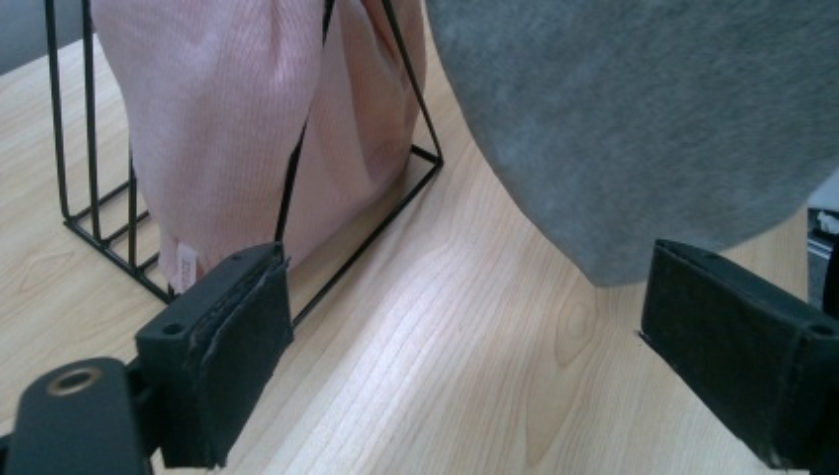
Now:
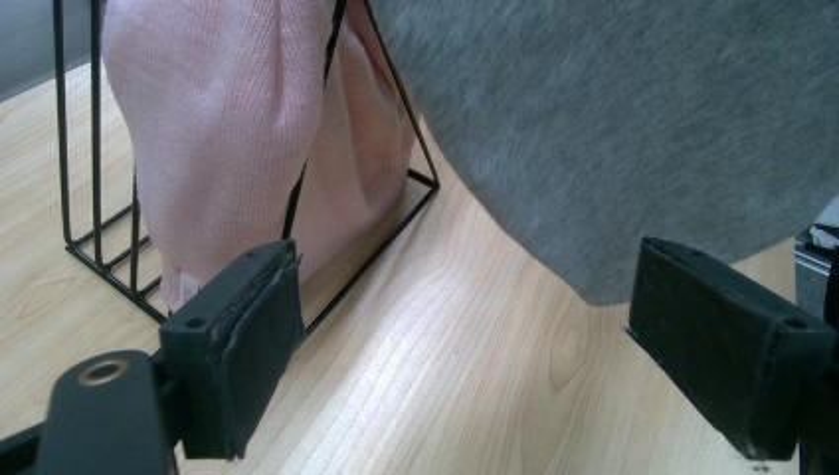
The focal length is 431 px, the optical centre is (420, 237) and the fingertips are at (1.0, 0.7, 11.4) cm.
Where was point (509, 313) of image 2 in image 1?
[514, 289]
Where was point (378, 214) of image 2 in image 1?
[381, 190]
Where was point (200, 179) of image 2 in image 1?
[196, 141]
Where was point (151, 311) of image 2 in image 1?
[150, 286]
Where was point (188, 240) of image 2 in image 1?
[185, 208]
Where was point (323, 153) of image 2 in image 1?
[323, 116]
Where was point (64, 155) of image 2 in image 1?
[59, 130]
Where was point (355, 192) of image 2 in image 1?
[357, 163]
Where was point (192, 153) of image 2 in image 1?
[187, 113]
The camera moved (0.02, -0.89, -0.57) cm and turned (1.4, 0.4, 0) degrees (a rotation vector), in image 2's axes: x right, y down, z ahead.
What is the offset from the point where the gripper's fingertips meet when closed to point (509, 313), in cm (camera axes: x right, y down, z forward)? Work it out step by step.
In image 1: (514, 289)
Lens distortion: small
Corrected for the turn = (514, 289) rotated by (-1.4, -0.4, 0) degrees = (511, 300)
Disparity in y = 300 - 313 = -13 px
Pixels from centre = 300 - 237 = 63 px
Depth = (focal length · move down - pixels from centre · move ahead) / disparity = (431 · (-0.89) - 63 · (-0.57)) / (-13) = (-383.59 - (-35.91)) / (-13) = -347.68 / (-13) = 26.7 cm
Right of the camera = (x - centre x) · depth / focal length = (509 - 420) · 26.7 / 431 = 5.5 cm
Down from the camera = (y - centre y) · depth / focal length = (313 - 237) · 26.7 / 431 = 4.7 cm
Offset = (right, down, depth) - fingertips = (5.5, 4.7, 26.7) - (1.0, 0.7, 11.4) = (4.5, 4.0, 15.3) cm
Between the fingers? no
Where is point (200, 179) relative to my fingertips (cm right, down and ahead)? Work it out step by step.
In image 1: (196, 141)
Lens distortion: small
Corrected for the turn = (196, 141) rotated by (-1.4, -0.4, 0) degrees = (193, 152)
Disparity in y = 152 - 179 = -27 px
Pixels from centre = 152 - 237 = -85 px
Depth = (focal length · move down - pixels from centre · move ahead) / disparity = (431 · (-0.89) - (-85) · (-0.57)) / (-27) = (-383.59 - 48.45) / (-27) = -432.04 / (-27) = 16.0 cm
Right of the camera = (x - centre x) · depth / focal length = (200 - 420) · 16.0 / 431 = -8.2 cm
Down from the camera = (y - centre y) · depth / focal length = (179 - 237) · 16.0 / 431 = -2.2 cm
Offset = (right, down, depth) - fingertips = (-8.2, -2.2, 16.0) - (1.0, 0.7, 11.4) = (-9.2, -2.9, 4.6) cm
Between the fingers? no
